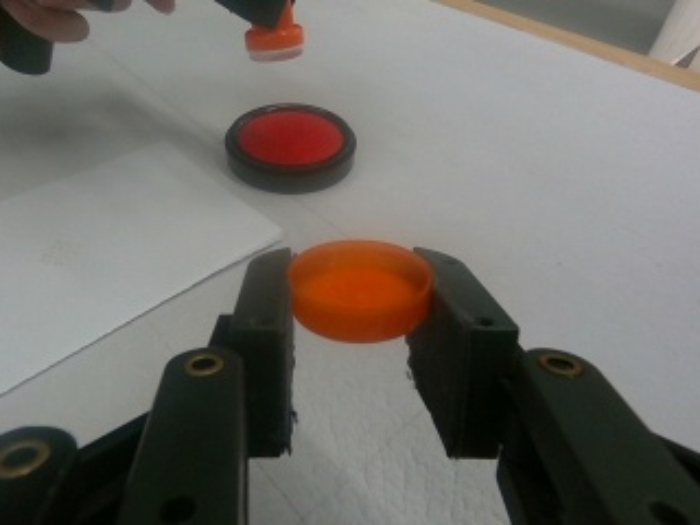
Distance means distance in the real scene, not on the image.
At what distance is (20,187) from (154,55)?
161mm

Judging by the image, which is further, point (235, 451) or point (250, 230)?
point (250, 230)

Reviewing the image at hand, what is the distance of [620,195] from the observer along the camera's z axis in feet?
0.838

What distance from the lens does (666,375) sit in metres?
0.179

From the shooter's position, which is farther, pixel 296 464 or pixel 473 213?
pixel 473 213

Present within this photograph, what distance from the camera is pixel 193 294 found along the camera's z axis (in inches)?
7.25

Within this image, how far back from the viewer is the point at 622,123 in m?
0.311

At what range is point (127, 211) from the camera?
8.46 inches

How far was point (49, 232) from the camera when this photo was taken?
20.0 cm

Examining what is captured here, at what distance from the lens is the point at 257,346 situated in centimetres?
6.3

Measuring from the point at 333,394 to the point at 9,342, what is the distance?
118 mm

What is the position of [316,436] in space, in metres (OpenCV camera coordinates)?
(-0.011, 0.055, 0.149)

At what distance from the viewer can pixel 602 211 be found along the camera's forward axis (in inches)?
9.65

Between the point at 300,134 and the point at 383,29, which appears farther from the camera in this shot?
the point at 383,29

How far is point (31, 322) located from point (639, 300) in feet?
0.786

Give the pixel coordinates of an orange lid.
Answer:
[359,292]

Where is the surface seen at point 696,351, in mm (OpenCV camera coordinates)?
(129, 33, 188)

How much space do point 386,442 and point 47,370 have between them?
11.7 cm
